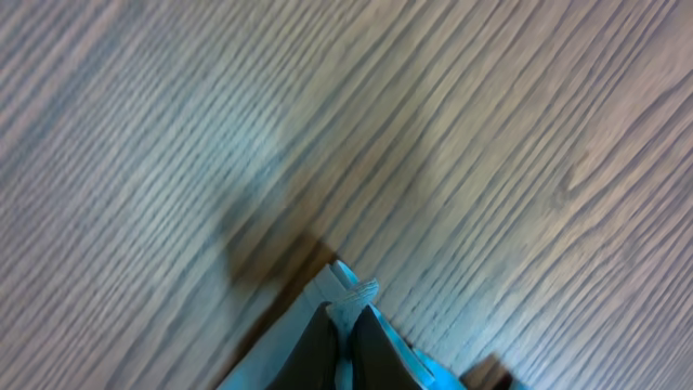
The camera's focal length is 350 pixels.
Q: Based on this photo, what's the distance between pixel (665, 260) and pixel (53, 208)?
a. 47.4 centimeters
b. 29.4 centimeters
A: b.
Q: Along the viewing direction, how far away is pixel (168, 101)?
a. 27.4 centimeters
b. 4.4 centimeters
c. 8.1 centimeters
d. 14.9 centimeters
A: d.
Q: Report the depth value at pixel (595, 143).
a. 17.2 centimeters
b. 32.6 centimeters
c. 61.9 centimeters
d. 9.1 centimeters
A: a.
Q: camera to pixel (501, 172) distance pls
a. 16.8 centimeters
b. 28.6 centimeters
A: a.
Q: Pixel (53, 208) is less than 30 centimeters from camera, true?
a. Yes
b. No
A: a.
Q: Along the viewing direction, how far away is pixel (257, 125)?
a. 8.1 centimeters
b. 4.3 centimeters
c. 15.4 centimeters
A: c.
